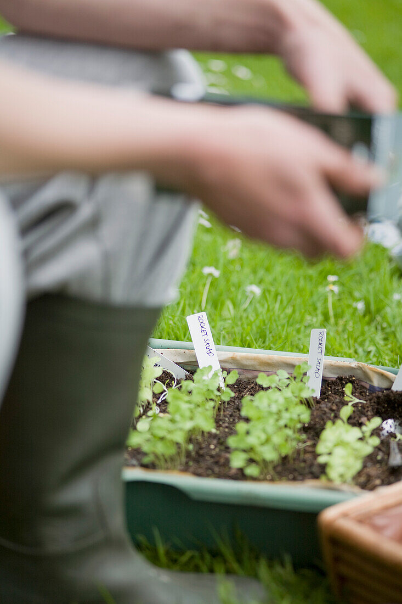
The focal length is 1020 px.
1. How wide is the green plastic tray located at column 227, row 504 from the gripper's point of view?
Close to 0.9ft.
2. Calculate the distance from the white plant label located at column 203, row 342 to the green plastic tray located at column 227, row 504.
Close to 1.0ft.
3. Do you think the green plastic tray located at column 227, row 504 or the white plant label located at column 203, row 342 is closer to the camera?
Going with the green plastic tray.
